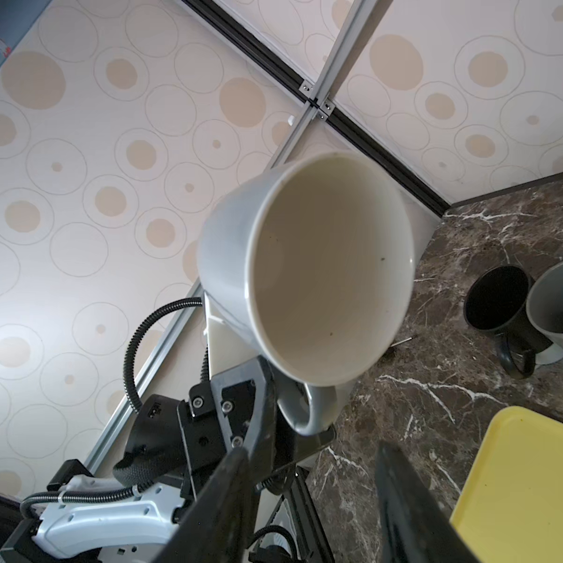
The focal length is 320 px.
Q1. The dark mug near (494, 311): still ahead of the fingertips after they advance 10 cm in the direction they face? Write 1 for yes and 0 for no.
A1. 1

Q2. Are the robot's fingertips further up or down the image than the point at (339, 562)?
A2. up

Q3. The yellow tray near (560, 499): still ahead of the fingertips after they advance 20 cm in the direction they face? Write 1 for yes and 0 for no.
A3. 0

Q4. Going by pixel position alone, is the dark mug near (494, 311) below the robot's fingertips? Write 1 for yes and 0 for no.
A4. 0

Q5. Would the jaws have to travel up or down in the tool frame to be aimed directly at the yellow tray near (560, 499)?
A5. down

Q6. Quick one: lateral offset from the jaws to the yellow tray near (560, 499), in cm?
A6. 24.6 cm to the right

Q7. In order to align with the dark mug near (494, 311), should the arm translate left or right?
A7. right

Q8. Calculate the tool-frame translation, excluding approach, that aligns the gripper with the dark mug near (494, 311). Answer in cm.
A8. 25.0 cm to the right / 14.3 cm down

